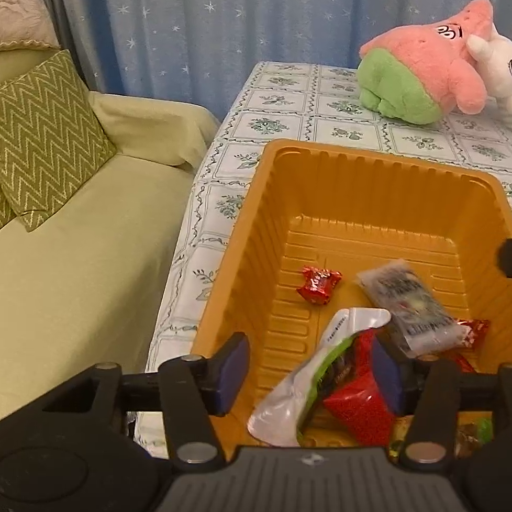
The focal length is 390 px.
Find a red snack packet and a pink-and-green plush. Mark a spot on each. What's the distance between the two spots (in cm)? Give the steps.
Red snack packet: at (321, 281), depth: about 29.1 cm
Pink-and-green plush: at (414, 71), depth: about 46.2 cm
Offset in the image plane: about 28.3 cm
Depth offset = 46.2 - 29.1 = 17.1 cm
Total distance = sqrt(offset in the image plane^2 + depth offset^2) = sqrt(28.3^2 + 17.1^2) = 33.1 cm
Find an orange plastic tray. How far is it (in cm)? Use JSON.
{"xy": [349, 211], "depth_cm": 36.0}
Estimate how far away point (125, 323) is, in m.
0.738
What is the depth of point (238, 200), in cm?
37.4
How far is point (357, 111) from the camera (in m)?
0.547
